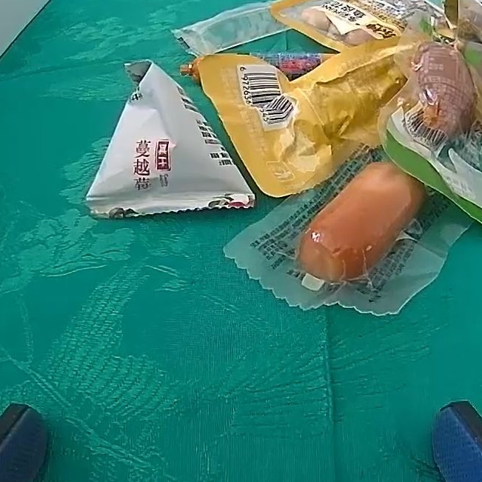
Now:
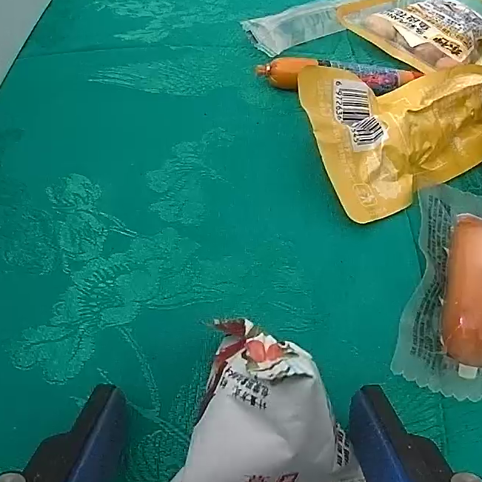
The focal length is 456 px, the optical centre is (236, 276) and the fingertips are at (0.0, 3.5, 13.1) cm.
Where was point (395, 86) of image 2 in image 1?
[314, 67]
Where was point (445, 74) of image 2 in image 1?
[366, 48]
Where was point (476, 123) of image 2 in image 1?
[402, 91]
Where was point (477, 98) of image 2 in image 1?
[403, 66]
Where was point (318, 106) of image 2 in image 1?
[223, 92]
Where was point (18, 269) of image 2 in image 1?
out of view
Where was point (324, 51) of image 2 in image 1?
[256, 49]
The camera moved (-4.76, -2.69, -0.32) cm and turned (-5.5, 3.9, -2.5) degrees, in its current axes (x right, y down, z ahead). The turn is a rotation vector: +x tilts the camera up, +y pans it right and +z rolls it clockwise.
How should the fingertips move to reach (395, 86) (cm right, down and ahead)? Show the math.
In image 1: (314, 67)
Lens distortion: too large to triangulate
Estimated depth ≈ 20.2 cm
Right of the camera ≈ 7.9 cm
Down from the camera ≈ -9.4 cm
From the fingertips = (right, down, depth) − fingertips = (7.9, -9.4, 20.2) − (0.0, 3.5, 13.1) = (7.9, -12.9, 7.1) cm
Would the fingertips close on that exact spot? no
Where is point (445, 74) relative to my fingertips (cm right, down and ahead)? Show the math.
In image 1: (366, 48)
Lens distortion: too large to triangulate
Estimated depth ≈ 19.1 cm
Right of the camera ≈ 10.3 cm
Down from the camera ≈ -9.9 cm
From the fingertips = (right, down, depth) − fingertips = (10.3, -9.9, 19.1) − (0.0, 3.5, 13.1) = (10.3, -13.4, 6.0) cm
Would the fingertips close on that exact spot? no
